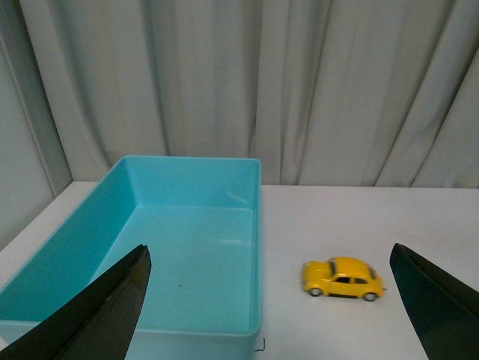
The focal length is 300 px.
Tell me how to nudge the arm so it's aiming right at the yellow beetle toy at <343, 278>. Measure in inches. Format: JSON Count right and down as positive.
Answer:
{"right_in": 4.9, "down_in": 8.8}
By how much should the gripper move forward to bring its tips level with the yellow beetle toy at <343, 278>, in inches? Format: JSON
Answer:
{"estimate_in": 7.5}
